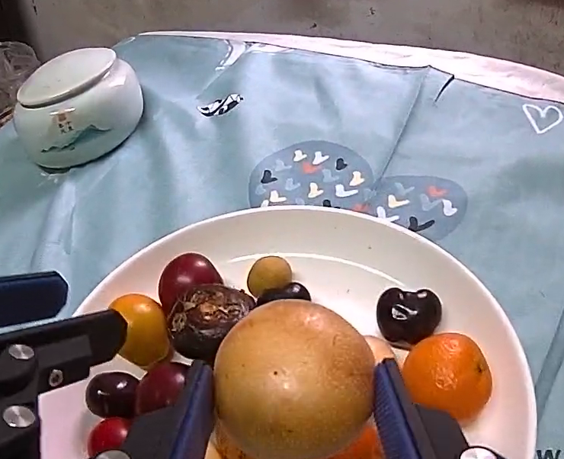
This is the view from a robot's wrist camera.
Which one is less deep in the scene, the surface at x=487, y=200 or the surface at x=253, y=266?
(A) the surface at x=253, y=266 (B) the surface at x=487, y=200
-> A
Which one is less deep in the scene, the surface at x=376, y=153 or the surface at x=251, y=213?
(A) the surface at x=251, y=213 (B) the surface at x=376, y=153
-> A
Which one is less deep in the scene, the surface at x=325, y=202 or the surface at x=92, y=396?
(A) the surface at x=92, y=396 (B) the surface at x=325, y=202
-> A
The surface at x=376, y=153 is how far from the surface at x=251, y=213?
(A) 88 mm (B) 139 mm
-> B
Give the 3D distance separating the surface at x=92, y=396 and the surface at x=487, y=200.
(A) 297 mm (B) 136 mm
-> A
